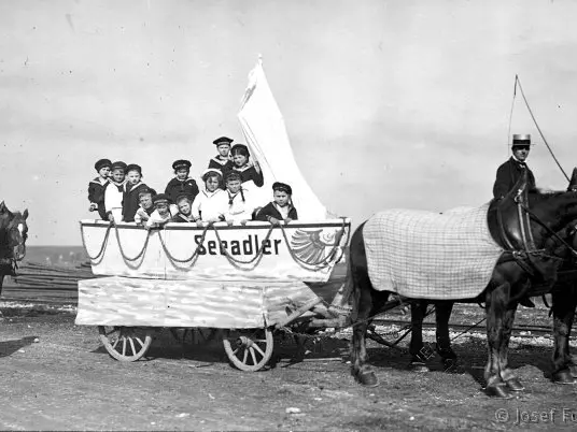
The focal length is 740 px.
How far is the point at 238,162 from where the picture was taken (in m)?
10.7

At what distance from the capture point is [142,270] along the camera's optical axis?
958cm

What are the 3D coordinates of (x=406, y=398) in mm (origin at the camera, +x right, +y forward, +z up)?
(1193, 7545, -1848)

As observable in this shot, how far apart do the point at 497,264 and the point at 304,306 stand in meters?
2.30

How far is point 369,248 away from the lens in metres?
8.23

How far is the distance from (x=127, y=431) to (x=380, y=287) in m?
3.28

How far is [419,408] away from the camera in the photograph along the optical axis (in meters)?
7.11

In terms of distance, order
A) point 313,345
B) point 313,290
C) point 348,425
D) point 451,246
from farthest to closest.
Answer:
point 313,345
point 313,290
point 451,246
point 348,425

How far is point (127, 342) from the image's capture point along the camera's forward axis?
31.6 ft

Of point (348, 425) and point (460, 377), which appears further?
point (460, 377)

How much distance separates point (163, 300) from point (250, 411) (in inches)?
99.2

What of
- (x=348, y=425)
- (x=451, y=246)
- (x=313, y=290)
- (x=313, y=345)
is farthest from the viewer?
(x=313, y=345)

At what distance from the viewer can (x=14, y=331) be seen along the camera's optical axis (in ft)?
42.1

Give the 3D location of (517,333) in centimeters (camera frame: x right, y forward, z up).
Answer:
(363, 1186, -187)

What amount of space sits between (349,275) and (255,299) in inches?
44.4

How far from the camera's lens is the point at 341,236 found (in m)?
8.53

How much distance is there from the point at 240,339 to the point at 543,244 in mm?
3595

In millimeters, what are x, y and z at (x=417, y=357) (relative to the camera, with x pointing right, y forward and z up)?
(1587, 9203, -1748)

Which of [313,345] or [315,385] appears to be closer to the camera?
[315,385]

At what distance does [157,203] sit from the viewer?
9417 millimetres

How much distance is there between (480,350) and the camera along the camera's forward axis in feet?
34.2

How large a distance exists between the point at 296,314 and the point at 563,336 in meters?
3.03

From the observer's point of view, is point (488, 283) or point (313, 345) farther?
point (313, 345)
